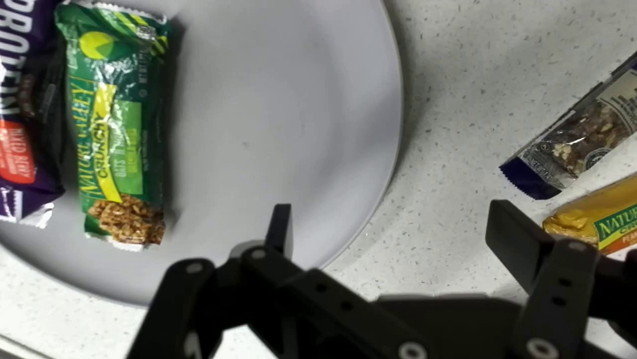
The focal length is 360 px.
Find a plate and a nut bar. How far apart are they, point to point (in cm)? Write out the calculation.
Plate: pixel (286, 121), depth ≈ 21.7 cm
Nut bar: pixel (589, 131), depth ≈ 22.0 cm
Gap in the image plane ≈ 18.3 cm
Depth gap = 22.0 − 21.7 = 0.3 cm
Straight-line distance = √(gap in the image plane² + depth gap²) = √(18.3² + 0.3²) = 18.3 cm
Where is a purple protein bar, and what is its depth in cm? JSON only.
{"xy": [30, 81], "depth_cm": 17.9}
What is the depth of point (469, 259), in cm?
27.5
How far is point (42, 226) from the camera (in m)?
0.208
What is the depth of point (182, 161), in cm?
22.3
